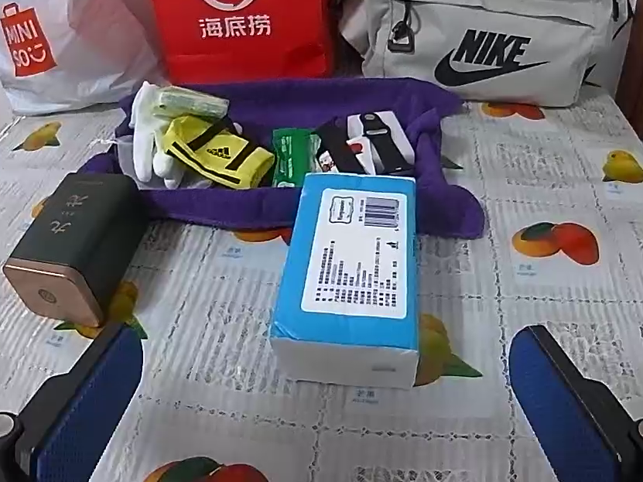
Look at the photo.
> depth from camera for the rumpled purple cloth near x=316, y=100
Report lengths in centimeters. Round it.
56
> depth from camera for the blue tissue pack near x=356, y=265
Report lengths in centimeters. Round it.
31
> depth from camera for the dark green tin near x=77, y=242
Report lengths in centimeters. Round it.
33
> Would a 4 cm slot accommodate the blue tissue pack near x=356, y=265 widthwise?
No
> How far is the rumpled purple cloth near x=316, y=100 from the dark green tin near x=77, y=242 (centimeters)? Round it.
33
